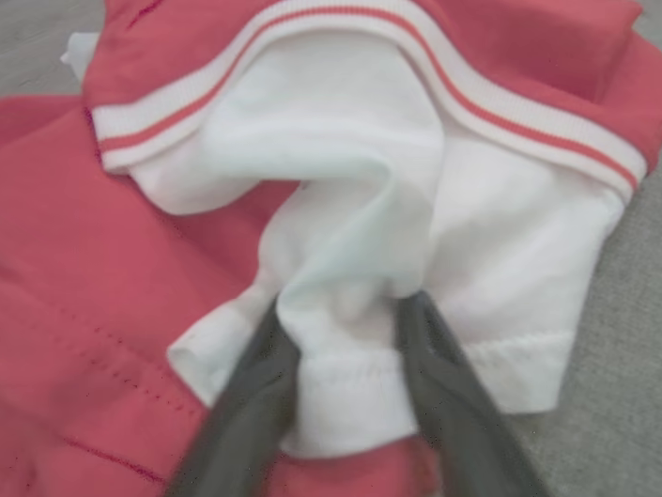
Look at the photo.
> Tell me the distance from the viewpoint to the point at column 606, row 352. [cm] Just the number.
12
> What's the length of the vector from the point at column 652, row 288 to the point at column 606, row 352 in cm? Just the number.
3
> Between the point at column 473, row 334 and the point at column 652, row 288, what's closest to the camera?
point at column 473, row 334
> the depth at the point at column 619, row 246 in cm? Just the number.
14
